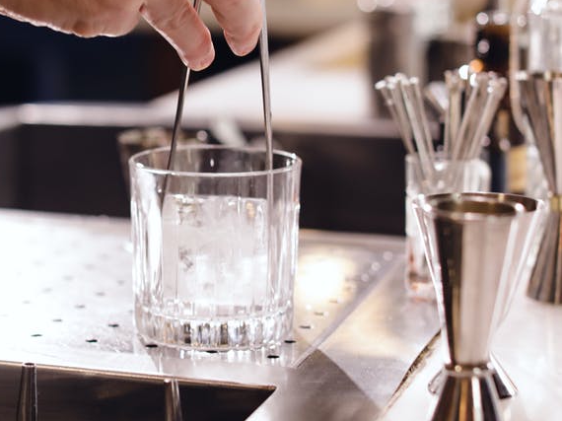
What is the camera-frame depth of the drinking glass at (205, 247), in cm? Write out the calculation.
Edge pixels: (215, 145), (215, 350)
Actual size across the view ~ 13.8 cm
Apparent size = 350 - 145 = 205 px
Focal length ~ 1310 px
Distance from the camera = focal length * actual size / apparent size = 1310 * 13.8 / 205 = 88.2 cm
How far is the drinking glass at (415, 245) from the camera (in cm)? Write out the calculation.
Edge pixels: (435, 158), (434, 295)
Actual size across the view ~ 11.0 cm
Apparent size = sqrt((435 - 434)**2 + (295 - 158)**2) = 137 px
Distance from the camera = focal length * actual size / apparent size = 1310 * 11.0 / 137 = 105.2 cm
